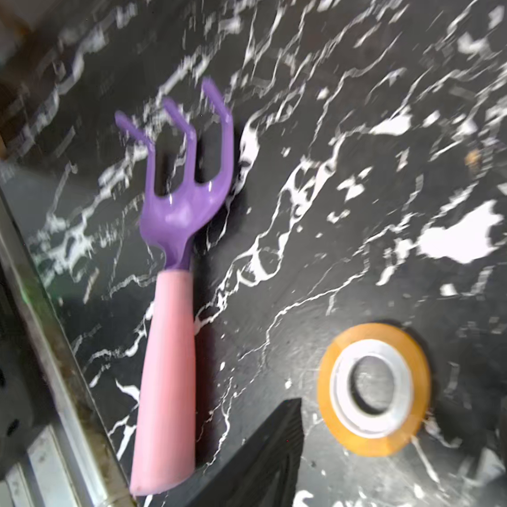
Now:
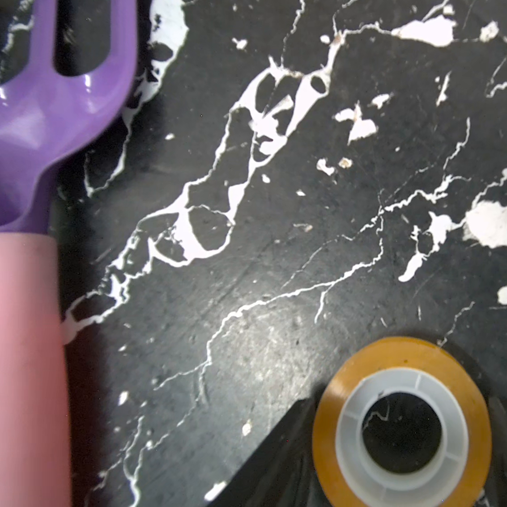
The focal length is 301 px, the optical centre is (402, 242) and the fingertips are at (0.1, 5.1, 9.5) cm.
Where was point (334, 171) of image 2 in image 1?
[337, 219]
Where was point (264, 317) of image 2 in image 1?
[298, 313]
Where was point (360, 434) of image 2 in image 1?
[347, 385]
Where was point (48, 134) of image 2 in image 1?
[191, 217]
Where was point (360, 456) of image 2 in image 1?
[346, 399]
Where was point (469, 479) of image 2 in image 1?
[415, 412]
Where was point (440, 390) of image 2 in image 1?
[393, 354]
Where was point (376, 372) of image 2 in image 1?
[353, 343]
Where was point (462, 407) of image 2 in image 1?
[408, 365]
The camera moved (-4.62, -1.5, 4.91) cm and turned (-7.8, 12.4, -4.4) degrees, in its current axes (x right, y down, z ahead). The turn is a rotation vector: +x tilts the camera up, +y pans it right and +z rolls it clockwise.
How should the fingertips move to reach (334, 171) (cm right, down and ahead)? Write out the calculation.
In image 1: (337, 219)
Lens distortion: small
Corrected for the turn = (337, 219) rotated by (7.8, -12.4, 4.4) degrees = (266, 165)
Parallax in x = 266 − 334 = -68 px
Pixels from centre = 266 − 402 = -136 px
Depth = (focal length × move right − pixels from centre × move ahead) ÷ parallax = (301 × (-4.62) − (-136) × 4.91) ÷ (-68) = (-1390.62 − (-667.76)) ÷ (-68) = -722.86 ÷ (-68) = 10.6 cm
Right of the camera ≈ -2.4 cm
Down from the camera ≈ -2.3 cm
Offset = (right, down, depth) − fingertips = (-2.4, -2.3, 10.6) − (0.1, 5.1, 9.5) = (-2.5, -7.4, 1.1) cm
If I closed now, would that point be between the fingertips? no
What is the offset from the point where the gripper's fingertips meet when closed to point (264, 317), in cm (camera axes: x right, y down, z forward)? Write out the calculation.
In image 1: (298, 313)
Lens distortion: small
Corrected for the turn = (298, 313) rotated by (7.8, -12.4, 4.4) degrees = (217, 265)
Parallax in y = 265 − 317 = -52 px
Pixels from centre = 265 − 242 = 23 px
Depth = (focal length × move down − pixels from centre × move ahead) ÷ parallax = (301 × (-1.5) − 23 × 4.91) ÷ (-52) = (-451.5 − 112.93) ÷ (-52) = -564.43 ÷ (-52) = 10.9 cm
Right of the camera ≈ -5.0 cm
Down from the camera ≈ 2.5 cm
Offset = (right, down, depth) − fingertips = (-5.0, 2.5, 10.9) − (0.1, 5.1, 9.5) = (-5.1, -2.6, 1.4) cm
If I closed now, would that point be between the fingertips? no
